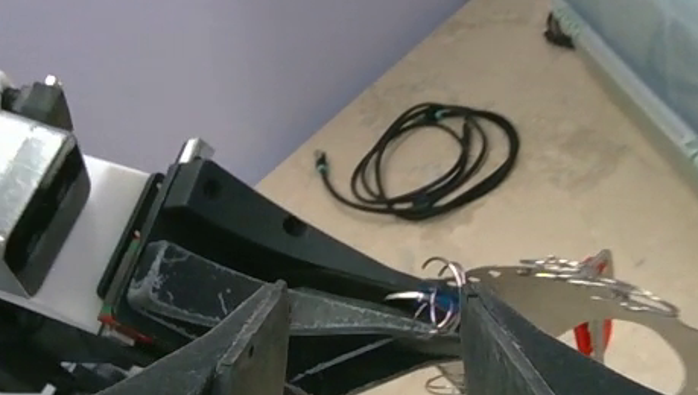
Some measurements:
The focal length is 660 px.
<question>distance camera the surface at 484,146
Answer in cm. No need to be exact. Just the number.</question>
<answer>72</answer>
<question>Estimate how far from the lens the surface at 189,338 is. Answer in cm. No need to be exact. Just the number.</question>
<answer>23</answer>
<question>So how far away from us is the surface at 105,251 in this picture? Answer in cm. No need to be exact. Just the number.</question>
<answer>23</answer>
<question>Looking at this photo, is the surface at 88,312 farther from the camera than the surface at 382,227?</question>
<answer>No</answer>
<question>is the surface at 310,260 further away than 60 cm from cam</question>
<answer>No</answer>
